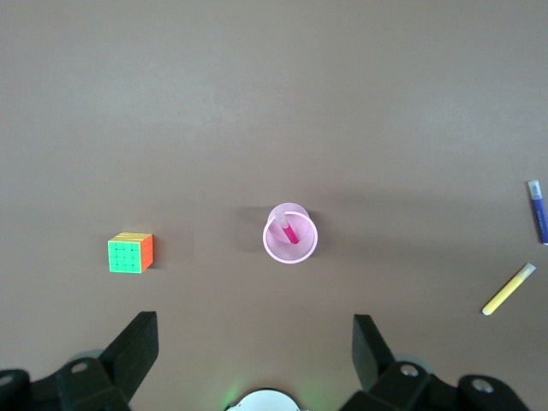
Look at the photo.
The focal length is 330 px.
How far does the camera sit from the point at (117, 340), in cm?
Depth: 12.3 cm.
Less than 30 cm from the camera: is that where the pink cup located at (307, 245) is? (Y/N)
N.
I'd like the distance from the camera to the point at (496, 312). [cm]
About 66.7 cm.
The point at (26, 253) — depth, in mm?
That's 665 mm.
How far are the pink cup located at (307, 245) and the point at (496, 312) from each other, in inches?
Roughly 16.9 in in a straight line.
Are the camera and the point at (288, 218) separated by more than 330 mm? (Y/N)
Y.
